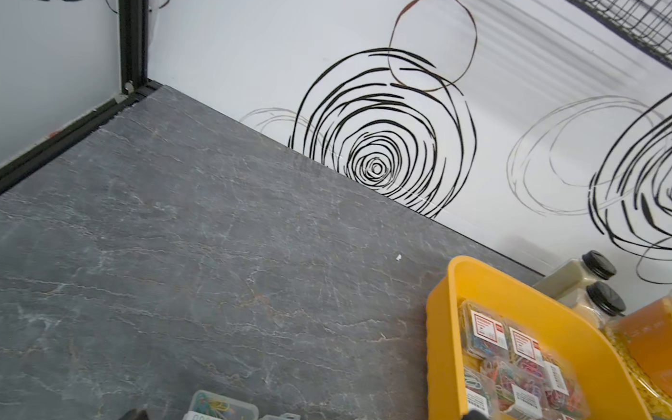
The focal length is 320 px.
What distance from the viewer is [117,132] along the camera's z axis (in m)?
0.395

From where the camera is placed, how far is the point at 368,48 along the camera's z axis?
505 millimetres

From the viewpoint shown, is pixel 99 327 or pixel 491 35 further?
pixel 491 35

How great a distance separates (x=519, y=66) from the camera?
1.632 ft

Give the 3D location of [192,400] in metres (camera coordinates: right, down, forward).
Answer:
(-0.107, 0.133, 0.220)

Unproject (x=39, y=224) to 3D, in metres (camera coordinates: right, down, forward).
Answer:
(-0.278, 0.012, 0.274)

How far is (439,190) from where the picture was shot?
0.613m

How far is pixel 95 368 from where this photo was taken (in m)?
0.222

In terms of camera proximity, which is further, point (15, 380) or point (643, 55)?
point (643, 55)

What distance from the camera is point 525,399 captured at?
356mm

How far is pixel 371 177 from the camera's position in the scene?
0.610 metres

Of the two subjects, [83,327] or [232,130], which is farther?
[232,130]

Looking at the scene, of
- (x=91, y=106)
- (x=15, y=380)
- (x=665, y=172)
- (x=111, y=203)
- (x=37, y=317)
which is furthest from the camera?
(x=665, y=172)

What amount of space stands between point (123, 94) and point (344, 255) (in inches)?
17.45

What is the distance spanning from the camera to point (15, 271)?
0.785ft

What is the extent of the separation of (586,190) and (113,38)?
2.560 ft

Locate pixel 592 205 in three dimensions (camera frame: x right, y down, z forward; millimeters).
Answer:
(431, -3, 595)

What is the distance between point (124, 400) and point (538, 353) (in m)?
0.466

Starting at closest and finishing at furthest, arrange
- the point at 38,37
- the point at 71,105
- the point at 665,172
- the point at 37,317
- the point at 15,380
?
the point at 15,380 < the point at 37,317 < the point at 38,37 < the point at 71,105 < the point at 665,172

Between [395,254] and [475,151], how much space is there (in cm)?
22.6

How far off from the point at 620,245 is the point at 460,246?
29.9 centimetres

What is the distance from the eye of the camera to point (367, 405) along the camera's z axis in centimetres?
30.2

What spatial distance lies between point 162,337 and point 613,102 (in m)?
0.641
